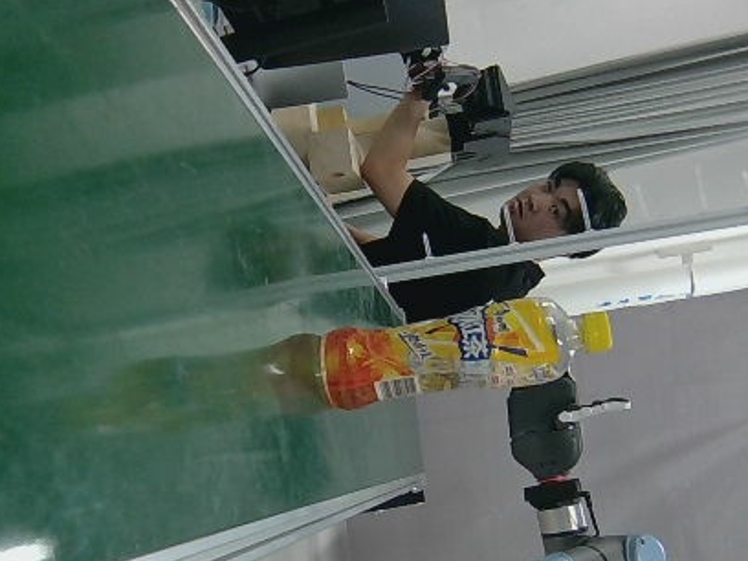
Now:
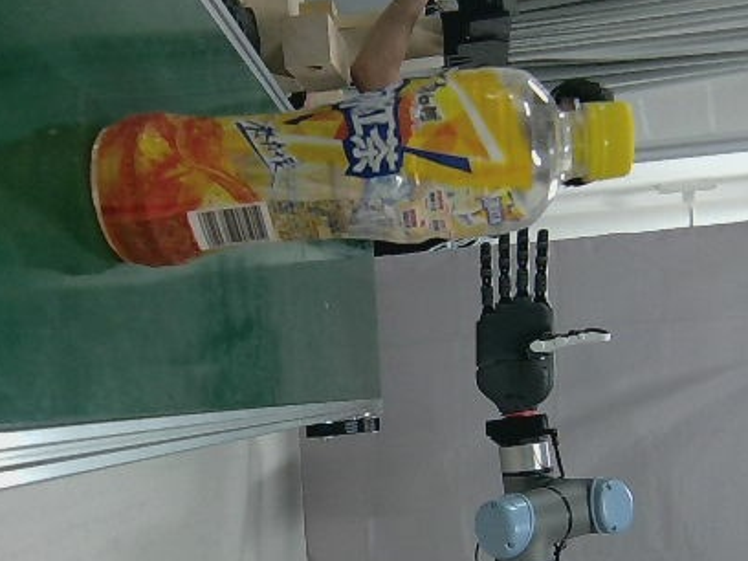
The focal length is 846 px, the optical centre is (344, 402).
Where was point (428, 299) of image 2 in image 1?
hidden
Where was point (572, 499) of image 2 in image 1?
[610, 555]
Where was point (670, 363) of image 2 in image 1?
[686, 423]
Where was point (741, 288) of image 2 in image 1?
[745, 350]
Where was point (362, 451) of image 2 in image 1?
[405, 522]
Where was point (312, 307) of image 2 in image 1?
hidden
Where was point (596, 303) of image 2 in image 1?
[613, 372]
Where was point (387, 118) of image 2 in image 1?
moved
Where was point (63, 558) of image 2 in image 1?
out of view
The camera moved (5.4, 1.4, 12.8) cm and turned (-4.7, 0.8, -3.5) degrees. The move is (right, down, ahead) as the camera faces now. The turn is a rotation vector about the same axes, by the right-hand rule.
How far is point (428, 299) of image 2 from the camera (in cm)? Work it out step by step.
In image 1: hidden, so can't triangulate
Depth: about 157.1 cm
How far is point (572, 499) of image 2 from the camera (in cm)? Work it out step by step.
In image 1: (610, 555)
Lens distortion: small
Corrected for the turn = (610, 555) rotated by (4.7, -0.8, 3.5) degrees = (586, 499)
Parallax in x = 586 - 572 = 14 px
Pixels from centre = 586 - 344 = 242 px
Depth = (focal length * move right - pixels from centre * move ahead) / parallax = (846 * 5.4 - 242 * 12.8) / 14 = (4568.4 - 3097.6) / 14 = 1470.8 / 14 = 105.1 cm
